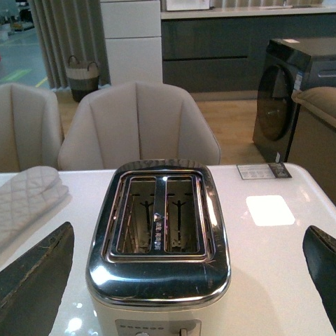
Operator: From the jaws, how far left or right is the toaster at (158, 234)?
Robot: Left: 1.6 centimetres.
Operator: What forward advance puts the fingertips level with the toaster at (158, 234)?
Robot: 16.6 centimetres.
